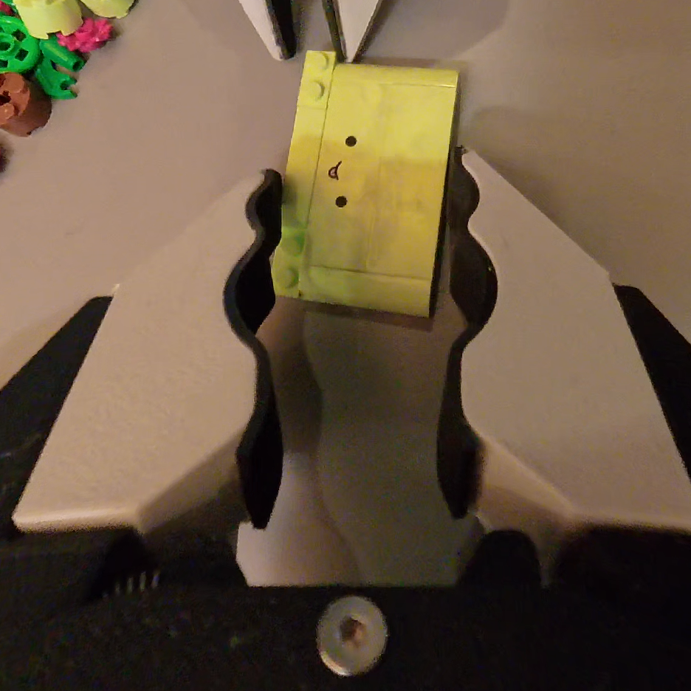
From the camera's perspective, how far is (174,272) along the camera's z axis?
9.8 cm

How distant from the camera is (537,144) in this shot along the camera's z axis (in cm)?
14.4

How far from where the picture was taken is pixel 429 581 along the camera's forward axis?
0.15 metres

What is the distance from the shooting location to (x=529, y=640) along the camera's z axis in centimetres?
5.5

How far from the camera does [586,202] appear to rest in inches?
5.60

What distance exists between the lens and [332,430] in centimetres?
15.3

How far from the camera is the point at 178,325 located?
0.09m
